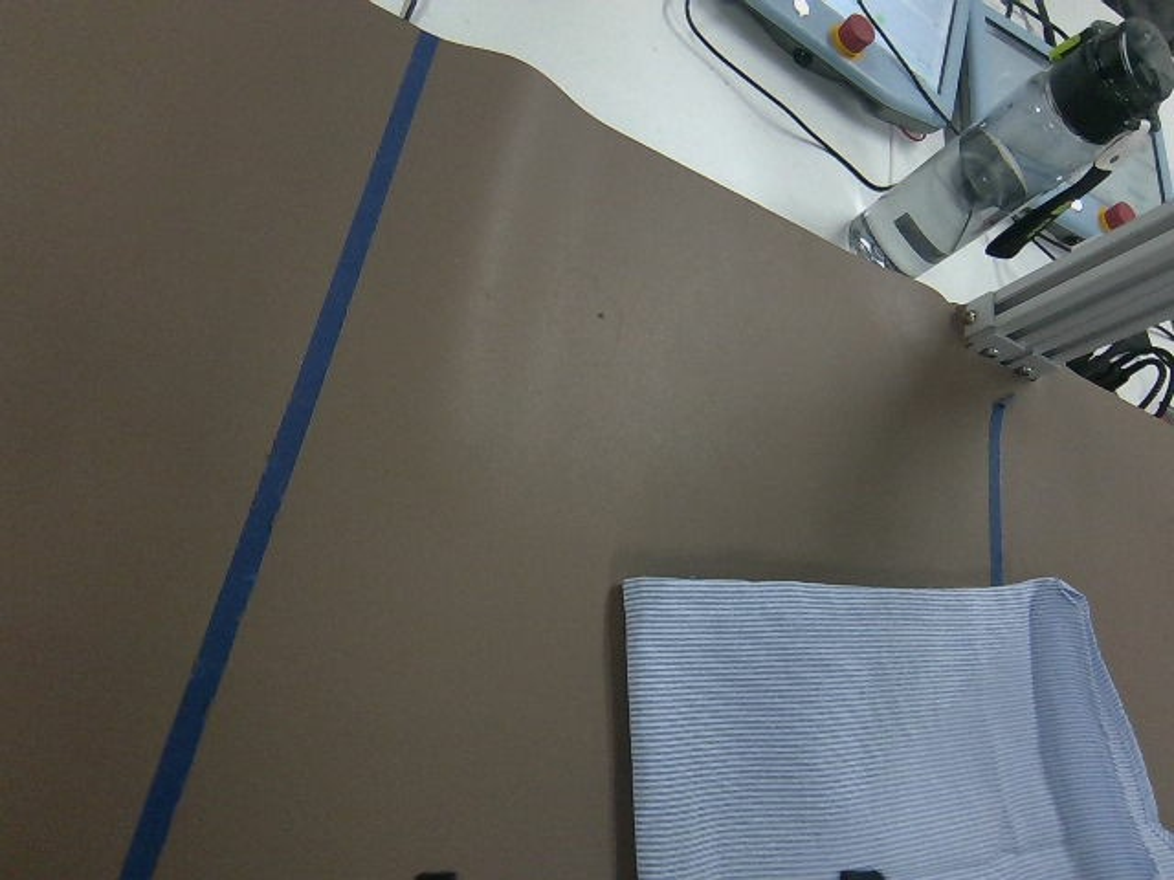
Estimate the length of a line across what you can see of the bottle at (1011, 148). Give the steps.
Actual size ≈ 6.5 cm
Edge pixels: (988, 115), (1043, 193)
Size in the image = √((1043 - 988)² + (193 - 115)²) = 95 px
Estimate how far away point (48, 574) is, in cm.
28.7
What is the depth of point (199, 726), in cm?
29.3
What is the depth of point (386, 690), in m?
0.325
